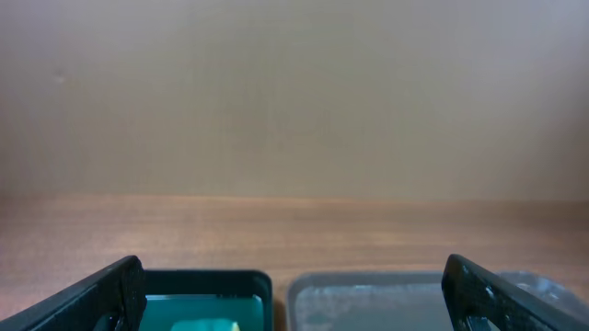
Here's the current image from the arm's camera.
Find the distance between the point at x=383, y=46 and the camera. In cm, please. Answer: 56 centimetres
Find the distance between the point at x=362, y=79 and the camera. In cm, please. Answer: 58 centimetres
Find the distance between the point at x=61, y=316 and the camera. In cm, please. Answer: 6 centimetres
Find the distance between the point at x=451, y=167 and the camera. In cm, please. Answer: 68 centimetres
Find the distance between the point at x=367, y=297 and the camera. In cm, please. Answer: 40 centimetres
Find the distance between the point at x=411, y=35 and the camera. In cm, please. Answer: 55 centimetres
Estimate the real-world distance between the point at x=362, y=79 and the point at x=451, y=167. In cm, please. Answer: 30 centimetres
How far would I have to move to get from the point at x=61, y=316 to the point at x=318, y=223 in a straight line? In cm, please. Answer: 52 centimetres
